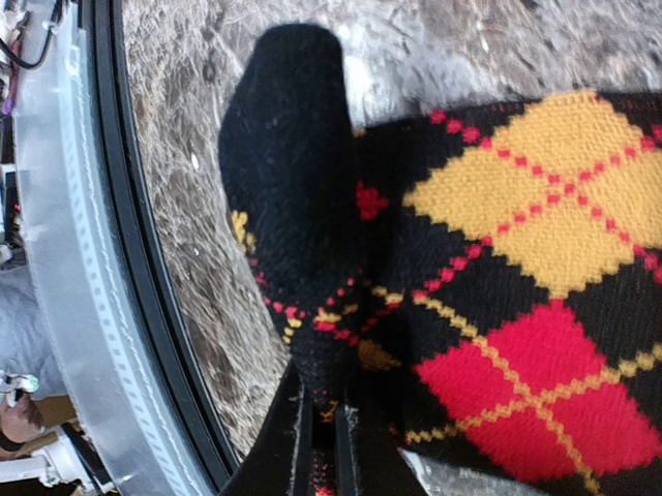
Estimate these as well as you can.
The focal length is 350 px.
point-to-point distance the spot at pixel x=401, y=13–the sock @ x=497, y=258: 6.5 cm
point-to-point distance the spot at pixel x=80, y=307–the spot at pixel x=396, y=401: 26.9 cm
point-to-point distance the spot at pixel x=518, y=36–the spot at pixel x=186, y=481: 24.9 cm
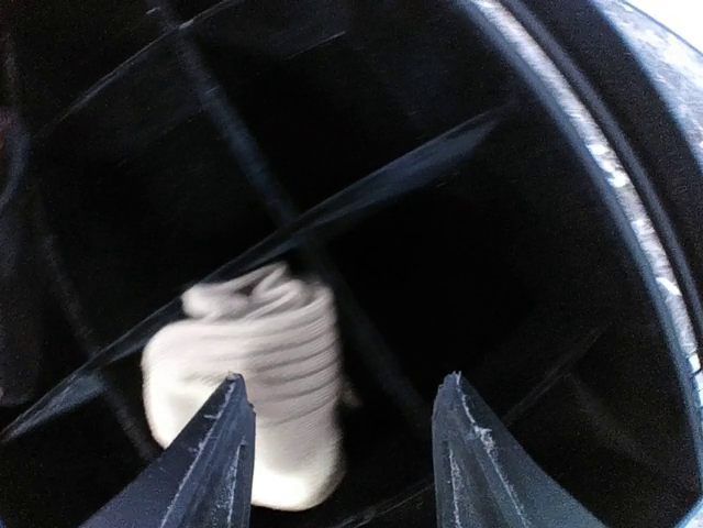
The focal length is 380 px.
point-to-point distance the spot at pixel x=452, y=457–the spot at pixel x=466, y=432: 1.1 cm
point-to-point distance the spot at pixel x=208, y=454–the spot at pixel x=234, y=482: 1.4 cm
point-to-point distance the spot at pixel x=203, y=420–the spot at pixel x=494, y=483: 6.0 cm
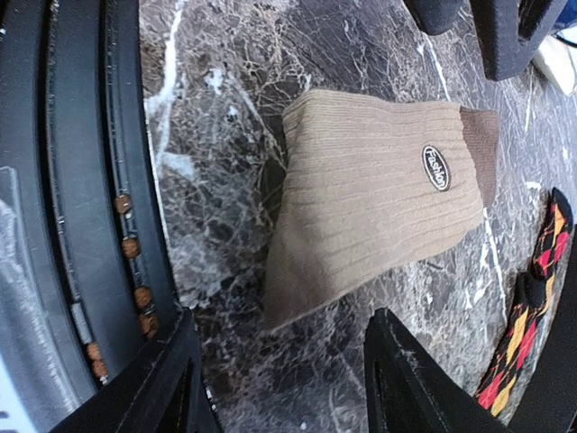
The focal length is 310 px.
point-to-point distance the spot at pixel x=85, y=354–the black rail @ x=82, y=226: 5.4 cm
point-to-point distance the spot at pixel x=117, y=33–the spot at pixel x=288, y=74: 8.8 cm
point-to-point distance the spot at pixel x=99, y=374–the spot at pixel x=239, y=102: 13.6 cm
